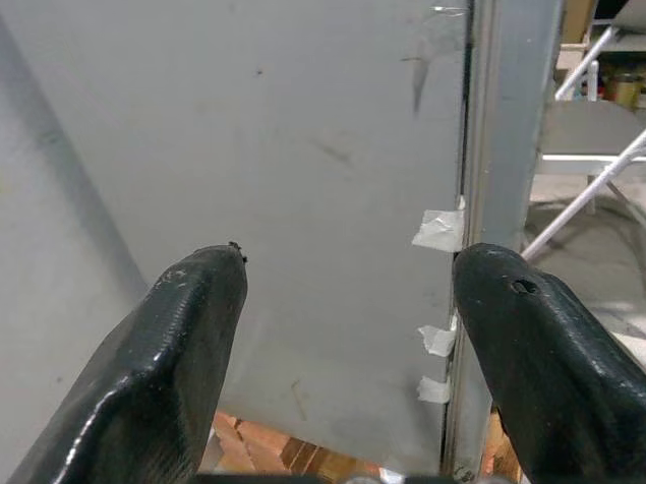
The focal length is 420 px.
Report the depth value at point (426, 292). A rough figure will do. 359 millimetres.
Q: distance between point (447, 48) and point (459, 384)? A rough figure will do. 318 millimetres.
How far is point (587, 391) to point (201, 87)? A rough figure will do. 336 millimetres.
